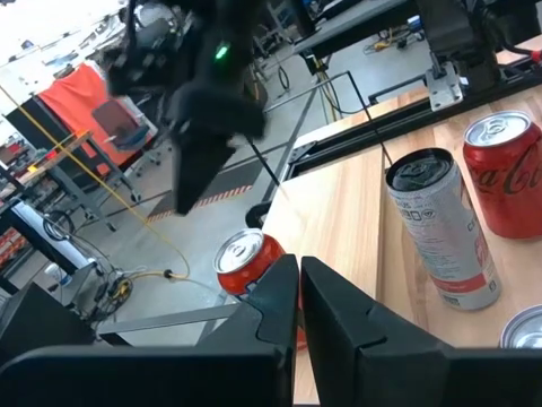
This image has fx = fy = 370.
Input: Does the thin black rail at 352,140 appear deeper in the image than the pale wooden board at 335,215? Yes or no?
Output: yes
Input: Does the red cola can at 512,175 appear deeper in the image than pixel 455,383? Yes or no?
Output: yes
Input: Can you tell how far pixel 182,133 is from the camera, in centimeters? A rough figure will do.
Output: 28 cm
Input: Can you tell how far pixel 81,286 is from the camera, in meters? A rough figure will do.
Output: 3.20 m
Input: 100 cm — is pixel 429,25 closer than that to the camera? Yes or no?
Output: yes
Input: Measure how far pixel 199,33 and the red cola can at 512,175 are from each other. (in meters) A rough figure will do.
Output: 0.30 m
